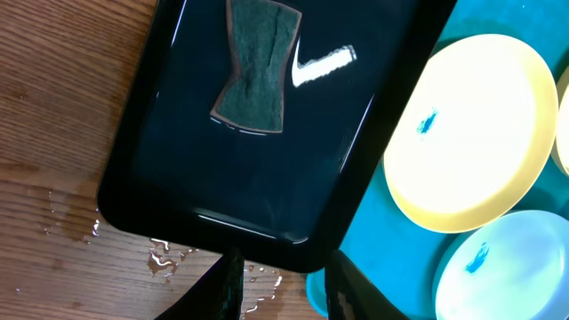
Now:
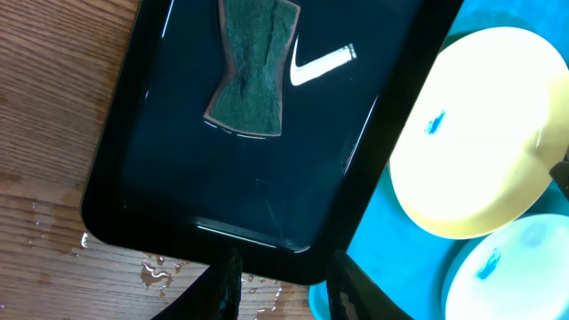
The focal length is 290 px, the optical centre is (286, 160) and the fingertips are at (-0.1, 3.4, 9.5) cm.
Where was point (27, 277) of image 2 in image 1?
[42, 263]
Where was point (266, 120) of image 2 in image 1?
[268, 118]
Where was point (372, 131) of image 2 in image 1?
[368, 129]
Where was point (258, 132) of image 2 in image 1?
[261, 129]
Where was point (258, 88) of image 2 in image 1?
[262, 87]
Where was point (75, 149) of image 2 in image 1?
[89, 143]
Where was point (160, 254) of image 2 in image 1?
[167, 241]
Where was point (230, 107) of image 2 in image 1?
[236, 105]
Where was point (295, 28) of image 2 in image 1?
[297, 33]
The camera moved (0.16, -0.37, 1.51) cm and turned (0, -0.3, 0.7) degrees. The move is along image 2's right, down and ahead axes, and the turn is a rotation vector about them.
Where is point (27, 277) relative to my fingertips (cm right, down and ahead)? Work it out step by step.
Same point in image 1: (42, 263)
Lens distortion: small
Without the rotation = (42, 263) rotated by (0, 0.3, -0.7) degrees = (46, 266)
Disparity in x = 46 - 27 = 19 px
Pixels from centre = 46 - 286 = -240 px
Depth = (focal length · move right - pixels from centre · move ahead) / disparity = (290 · 0.16 - (-240) · 1.51) / 19 = (46.4 - (-362.4)) / 19 = 408.8 / 19 = 21.5 cm
Right of the camera ≈ -19.5 cm
Down from the camera ≈ 8.8 cm
Offset = (right, down, depth) - fingertips = (-19.5, 8.8, 21.5) - (-0.1, 3.4, 9.5) = (-19.4, 5.4, 12.0) cm
Between the fingers? no
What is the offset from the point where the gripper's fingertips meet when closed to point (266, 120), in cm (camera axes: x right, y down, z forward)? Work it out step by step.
Same point in image 1: (268, 118)
Lens distortion: small
Without the rotation = (268, 118) rotated by (0, 0.3, -0.7) degrees = (269, 118)
Disparity in x = 269 - 266 = 3 px, too small to triangulate
Depth by eye ≈ 20.1 cm
Right of the camera = (x - centre x) · depth / focal length = (266 - 286) · 20.1 / 290 = -1.4 cm
Down from the camera = (y - centre y) · depth / focal length = (120 - 160) · 20.1 / 290 = -2.8 cm
Offset = (right, down, depth) - fingertips = (-1.4, -2.8, 20.1) - (-0.1, 3.4, 9.5) = (-1.3, -6.2, 10.6) cm
Between the fingers? no
